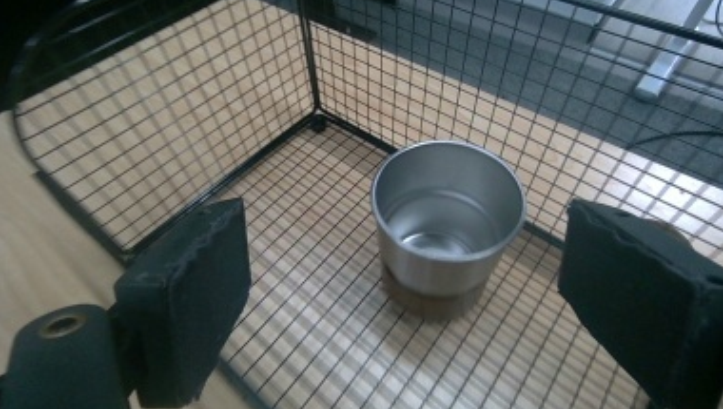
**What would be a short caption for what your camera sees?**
Metal cup in a black wire basket

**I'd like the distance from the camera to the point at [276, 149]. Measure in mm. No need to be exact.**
362

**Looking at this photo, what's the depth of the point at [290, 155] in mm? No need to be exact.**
358

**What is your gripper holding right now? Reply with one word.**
Nothing

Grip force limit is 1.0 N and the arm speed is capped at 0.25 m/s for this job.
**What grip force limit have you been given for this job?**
1.0 N

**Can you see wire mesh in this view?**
Yes, there is wire mesh in view.

